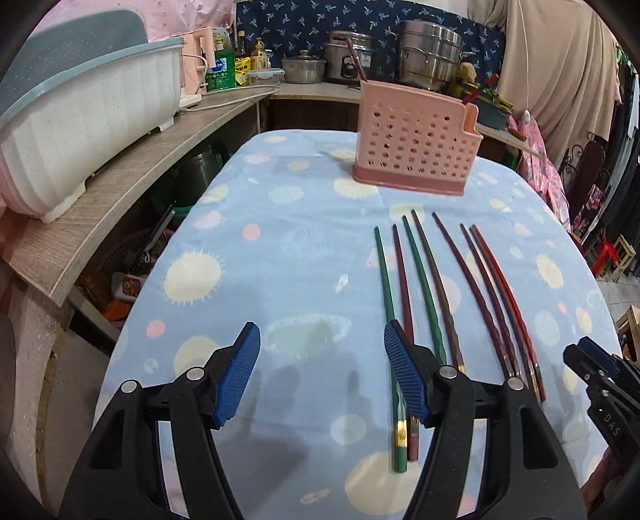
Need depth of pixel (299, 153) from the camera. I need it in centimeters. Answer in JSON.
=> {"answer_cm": 40.3}
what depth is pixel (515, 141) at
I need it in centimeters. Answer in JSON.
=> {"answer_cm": 66.2}
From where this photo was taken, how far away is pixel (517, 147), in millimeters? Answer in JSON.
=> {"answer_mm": 640}
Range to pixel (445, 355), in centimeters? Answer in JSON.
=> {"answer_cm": 17.0}
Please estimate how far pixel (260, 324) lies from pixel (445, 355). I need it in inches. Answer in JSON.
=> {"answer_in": 6.0}
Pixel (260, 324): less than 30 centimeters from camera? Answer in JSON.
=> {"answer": true}
